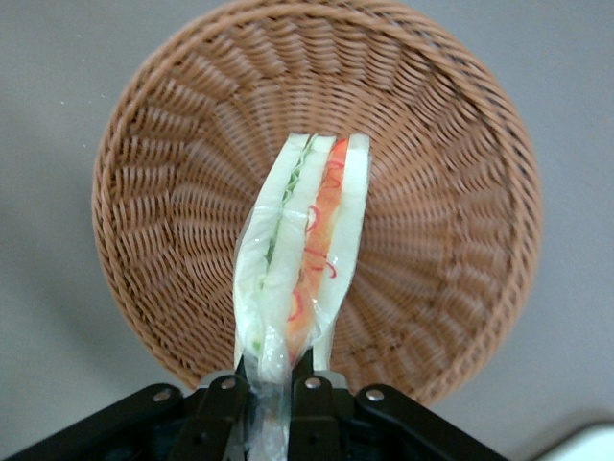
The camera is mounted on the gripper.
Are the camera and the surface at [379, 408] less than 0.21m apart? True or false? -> true
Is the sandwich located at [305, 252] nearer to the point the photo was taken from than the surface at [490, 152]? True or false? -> true
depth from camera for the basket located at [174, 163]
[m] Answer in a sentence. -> The distance from the camera to the basket located at [174, 163] comes out to 0.28m.
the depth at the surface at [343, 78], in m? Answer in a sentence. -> Measured from the camera, the surface at [343, 78] is 0.26m away.
